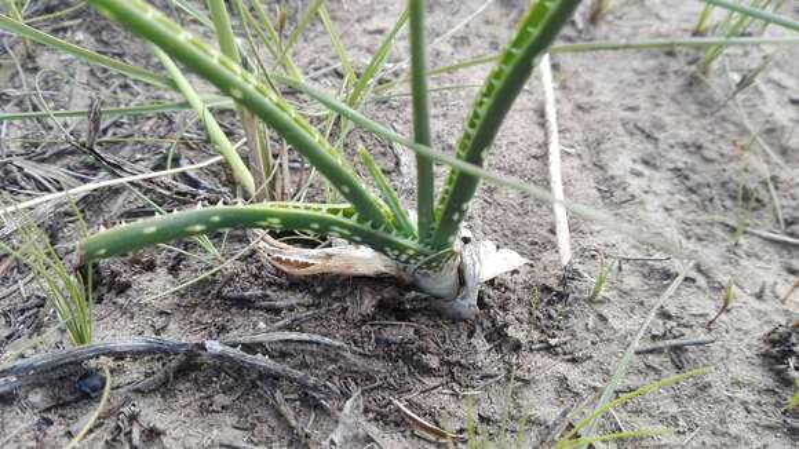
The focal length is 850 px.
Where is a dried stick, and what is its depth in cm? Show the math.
Location: (555, 164)
Edge pixels: (544, 57), (564, 266)
Span in pixels = √((564 - 544)² + (266 - 57)²) = 210 px
Physical span ≈ 10.1 cm
Depth = focal length × physical span / span in pixels = 850 × 10.1 / 210 = 40.9 cm
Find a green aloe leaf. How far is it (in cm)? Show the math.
Location: (252, 219)
Edge pixels: (81, 244), (426, 249)
Span in pixels = √((426 - 81)² + (249 - 244)²) = 345 px
Physical span ≈ 11.5 cm
Depth = focal length × physical span / span in pixels = 850 × 11.5 / 345 = 28.3 cm
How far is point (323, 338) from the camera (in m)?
0.337
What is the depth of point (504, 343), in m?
0.354
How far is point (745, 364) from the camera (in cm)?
35.9
